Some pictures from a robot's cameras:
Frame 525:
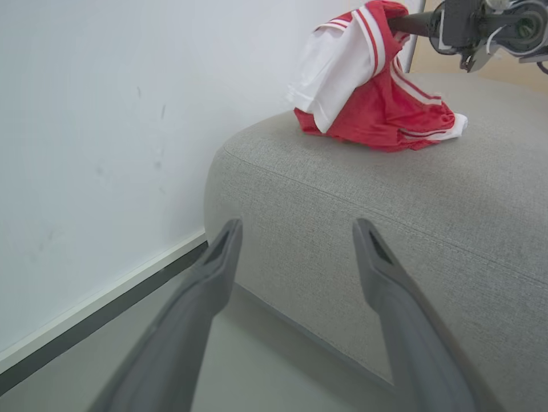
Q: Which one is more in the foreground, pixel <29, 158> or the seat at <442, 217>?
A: the seat at <442, 217>
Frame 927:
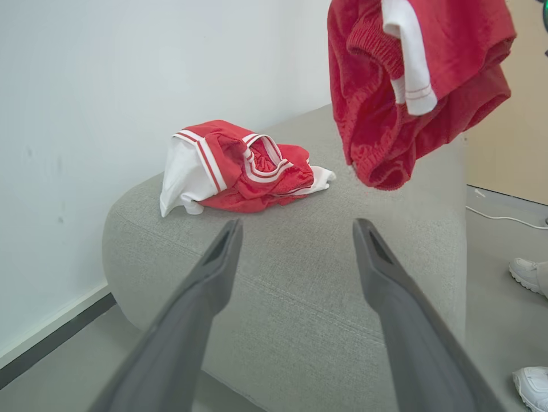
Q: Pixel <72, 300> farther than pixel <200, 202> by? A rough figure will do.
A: approx. 186 mm
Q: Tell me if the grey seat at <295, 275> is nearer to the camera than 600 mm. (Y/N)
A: Y
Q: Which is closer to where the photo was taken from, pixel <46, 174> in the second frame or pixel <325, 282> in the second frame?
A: pixel <325, 282> in the second frame
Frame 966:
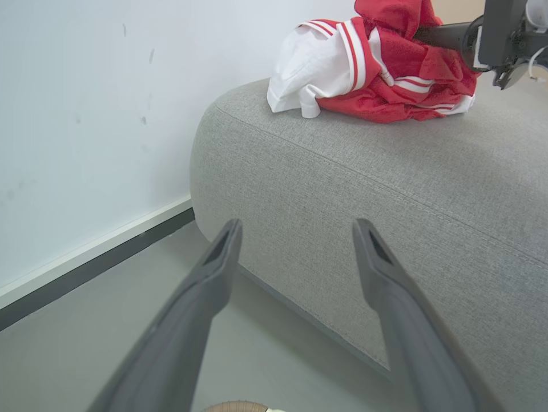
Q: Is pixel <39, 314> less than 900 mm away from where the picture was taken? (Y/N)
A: Y
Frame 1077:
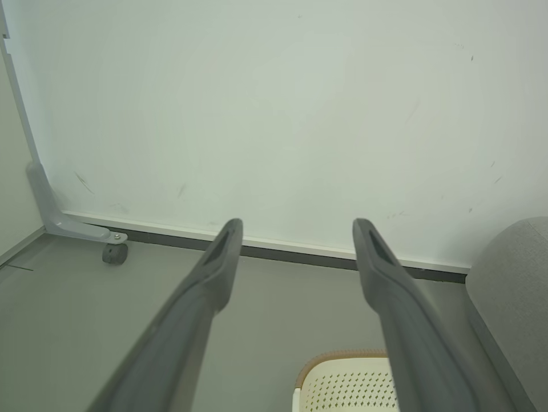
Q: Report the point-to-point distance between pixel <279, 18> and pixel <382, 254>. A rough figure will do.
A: approx. 592 mm
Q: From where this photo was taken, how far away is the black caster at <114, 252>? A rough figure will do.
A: approx. 723 mm
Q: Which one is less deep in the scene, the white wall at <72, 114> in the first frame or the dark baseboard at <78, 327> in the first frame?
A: the white wall
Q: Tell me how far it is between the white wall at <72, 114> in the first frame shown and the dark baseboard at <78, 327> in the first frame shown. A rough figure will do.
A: approx. 347 mm
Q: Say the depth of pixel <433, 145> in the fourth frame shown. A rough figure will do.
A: approx. 629 mm
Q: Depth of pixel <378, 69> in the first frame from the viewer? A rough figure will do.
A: approx. 300 mm
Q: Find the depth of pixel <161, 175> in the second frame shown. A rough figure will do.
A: approx. 514 mm
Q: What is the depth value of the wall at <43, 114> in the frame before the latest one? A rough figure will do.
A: approx. 367 mm
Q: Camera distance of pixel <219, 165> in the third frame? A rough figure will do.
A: approx. 381 mm
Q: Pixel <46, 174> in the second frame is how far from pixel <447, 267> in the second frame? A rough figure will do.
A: approx. 650 mm
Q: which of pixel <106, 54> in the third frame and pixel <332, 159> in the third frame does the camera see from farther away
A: pixel <106, 54> in the third frame
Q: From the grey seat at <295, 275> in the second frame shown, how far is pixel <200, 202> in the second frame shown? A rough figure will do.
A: approx. 170 mm
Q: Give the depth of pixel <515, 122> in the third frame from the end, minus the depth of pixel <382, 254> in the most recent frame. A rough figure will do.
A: 1145 mm
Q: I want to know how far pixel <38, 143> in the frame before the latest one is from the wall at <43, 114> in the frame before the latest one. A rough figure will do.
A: approx. 38 mm
